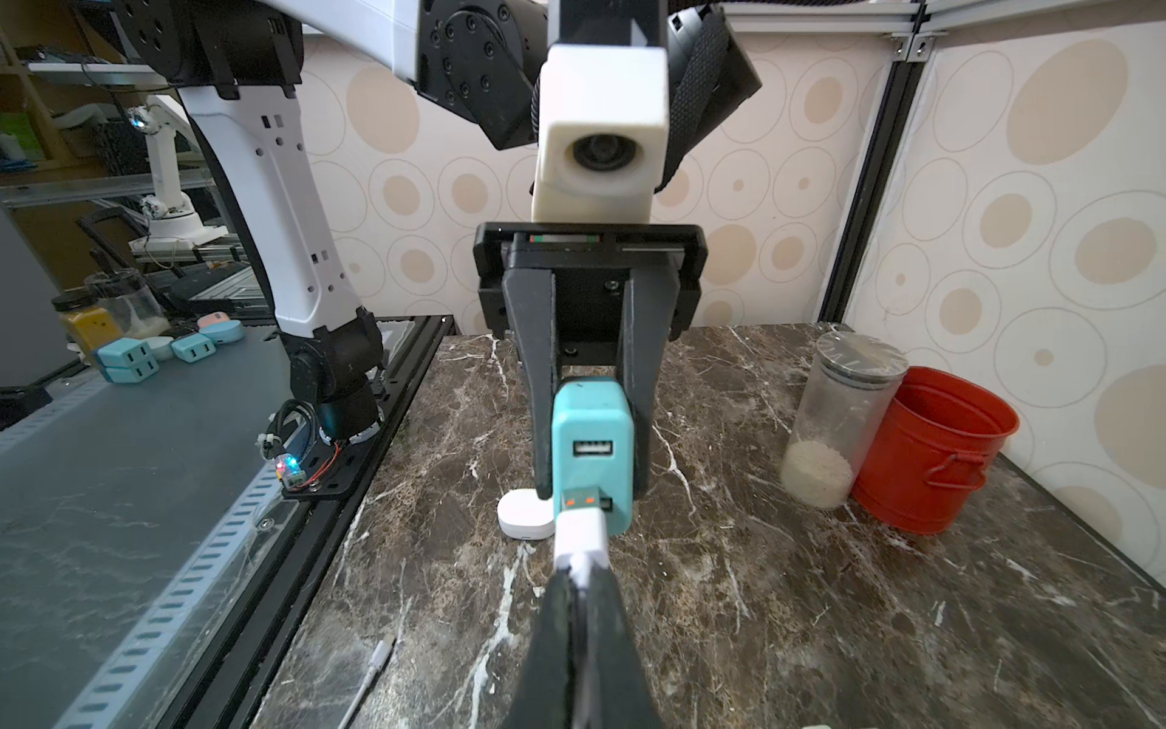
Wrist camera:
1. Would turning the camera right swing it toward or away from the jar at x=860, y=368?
toward
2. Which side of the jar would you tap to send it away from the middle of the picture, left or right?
left
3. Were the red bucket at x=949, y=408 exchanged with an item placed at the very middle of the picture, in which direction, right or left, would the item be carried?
right
